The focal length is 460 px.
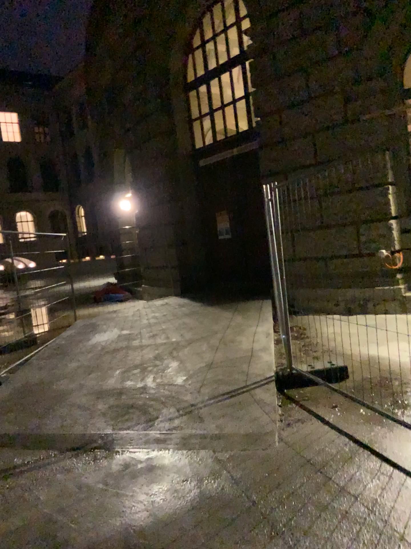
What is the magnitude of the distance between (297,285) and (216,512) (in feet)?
7.43

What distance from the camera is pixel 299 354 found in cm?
442

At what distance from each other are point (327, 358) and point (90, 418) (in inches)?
82.5

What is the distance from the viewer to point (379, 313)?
3.12m

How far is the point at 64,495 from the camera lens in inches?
109

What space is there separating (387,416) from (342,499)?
0.91 meters

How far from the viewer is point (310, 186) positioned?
3.81 meters

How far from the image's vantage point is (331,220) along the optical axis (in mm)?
3529

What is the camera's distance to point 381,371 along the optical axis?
3.17 metres

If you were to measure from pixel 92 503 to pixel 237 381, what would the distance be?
2.05 m

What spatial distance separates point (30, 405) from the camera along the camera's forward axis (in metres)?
4.43

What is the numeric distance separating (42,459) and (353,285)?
2.59 meters

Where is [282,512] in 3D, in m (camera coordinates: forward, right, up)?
(2.38, 0.41, -1.27)

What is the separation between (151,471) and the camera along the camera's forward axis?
117 inches

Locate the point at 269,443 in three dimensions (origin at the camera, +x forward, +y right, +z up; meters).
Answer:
(3.21, 0.46, -1.23)

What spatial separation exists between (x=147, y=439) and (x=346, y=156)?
2540 millimetres

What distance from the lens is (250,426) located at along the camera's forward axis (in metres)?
3.50

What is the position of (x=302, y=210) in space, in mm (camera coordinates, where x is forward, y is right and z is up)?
(3994, 851, 509)
